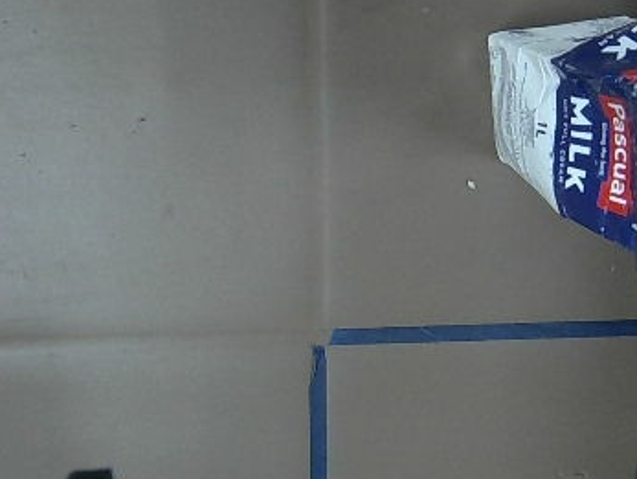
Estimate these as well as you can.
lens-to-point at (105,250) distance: 18.6 inches
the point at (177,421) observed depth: 19.9 inches
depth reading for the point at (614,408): 20.2 inches
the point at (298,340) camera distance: 19.4 inches
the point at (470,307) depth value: 19.3 inches
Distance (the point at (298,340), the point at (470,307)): 3.9 inches
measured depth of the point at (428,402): 20.0 inches
